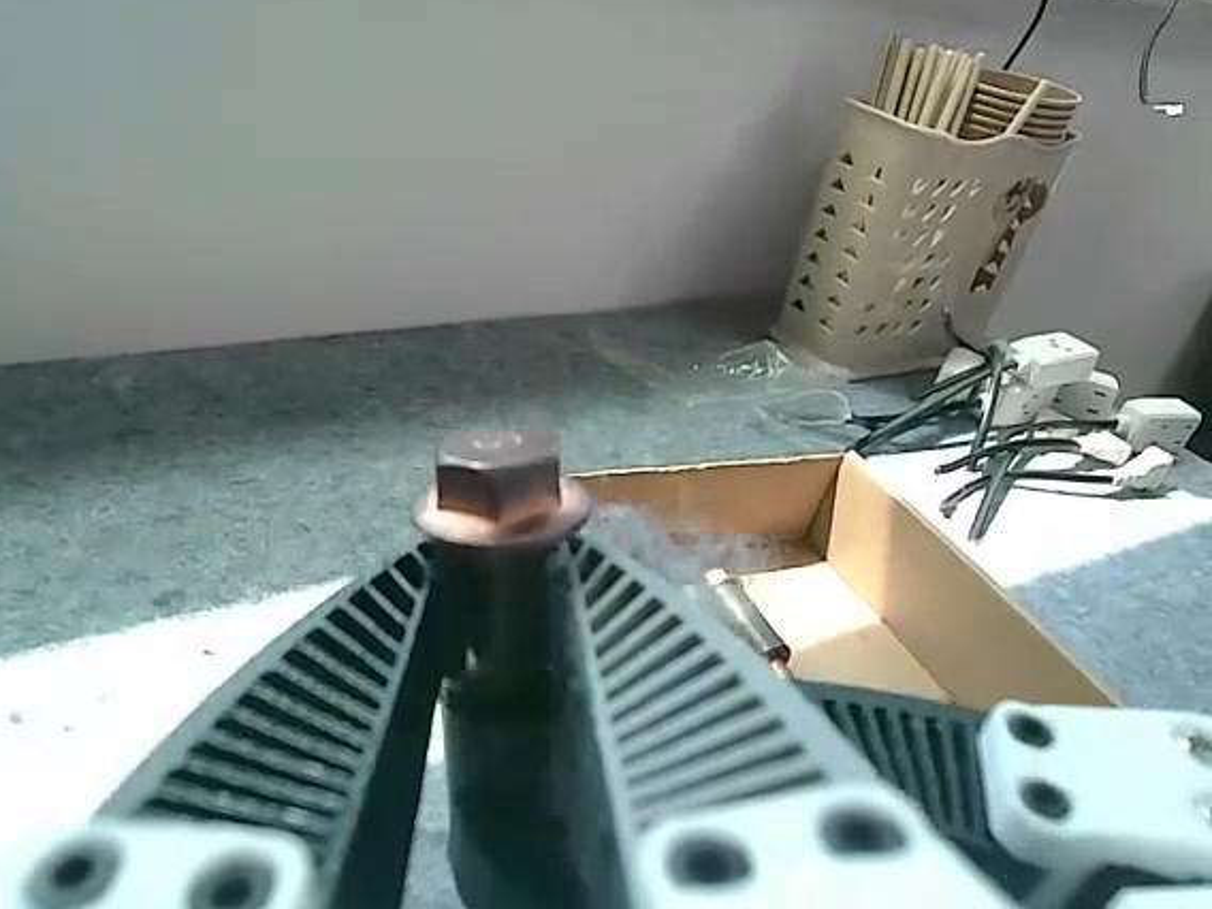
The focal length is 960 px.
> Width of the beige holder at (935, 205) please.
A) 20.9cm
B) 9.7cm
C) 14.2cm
C)
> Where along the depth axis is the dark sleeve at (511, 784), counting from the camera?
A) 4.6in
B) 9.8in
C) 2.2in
A)
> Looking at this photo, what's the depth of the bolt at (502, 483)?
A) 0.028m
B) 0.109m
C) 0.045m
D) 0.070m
B)
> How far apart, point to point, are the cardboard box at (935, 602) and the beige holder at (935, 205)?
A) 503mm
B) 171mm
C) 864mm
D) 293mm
D)
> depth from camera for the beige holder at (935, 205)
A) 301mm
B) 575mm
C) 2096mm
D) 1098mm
B)
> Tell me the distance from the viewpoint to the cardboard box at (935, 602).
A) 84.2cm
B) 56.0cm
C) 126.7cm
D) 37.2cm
D)
